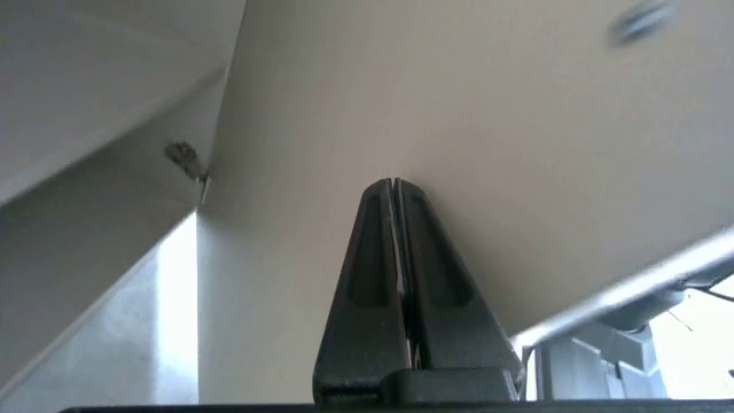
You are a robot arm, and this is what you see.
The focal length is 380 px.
Q1. How far are the surface at <116, 335> and the surface at <117, 349> from each other?
A1. 0.9 inches

Q2. What distance separates the surface at <184, 366> from the surface at <590, 368>?
A2. 23.1 inches

Q3. I wonder if the surface at <590, 368> is further away from the camera than the surface at <116, 335>. Reply YES or NO.
A3. NO

Q4. Would you say the surface at <70, 389> or the surface at <184, 366> is farther from the camera?
A4. the surface at <184, 366>

